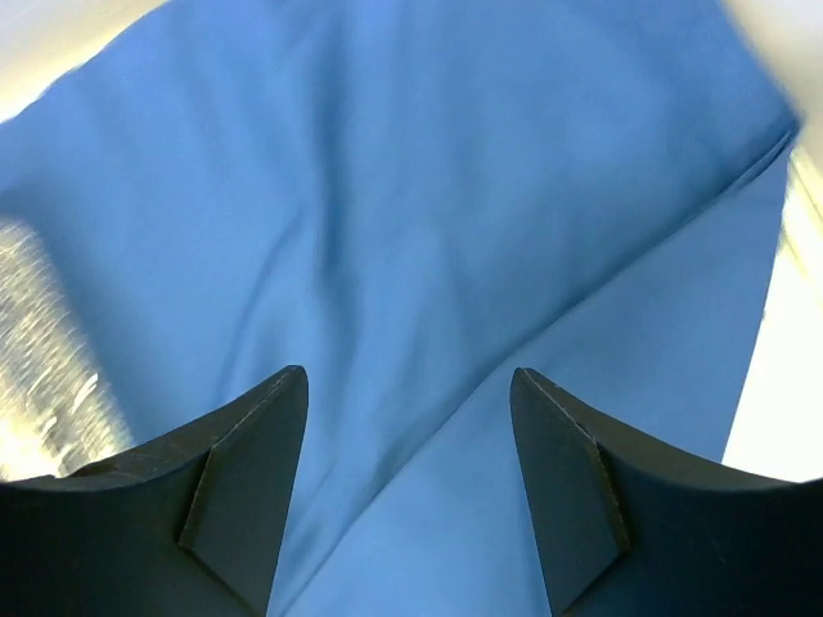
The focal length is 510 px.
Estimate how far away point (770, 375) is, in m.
0.263
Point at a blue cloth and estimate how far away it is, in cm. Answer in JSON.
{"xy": [409, 199], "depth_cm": 27.7}
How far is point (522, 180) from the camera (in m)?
0.273
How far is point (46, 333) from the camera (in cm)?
29.8
